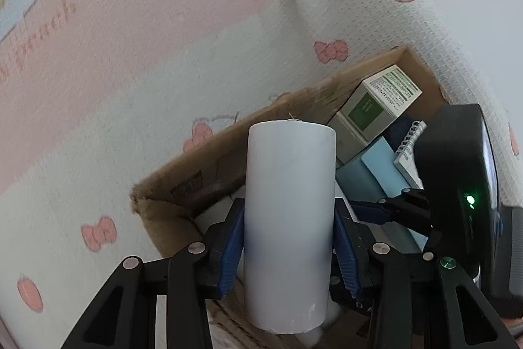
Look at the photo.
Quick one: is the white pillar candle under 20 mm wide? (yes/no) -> no
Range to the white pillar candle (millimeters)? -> 96
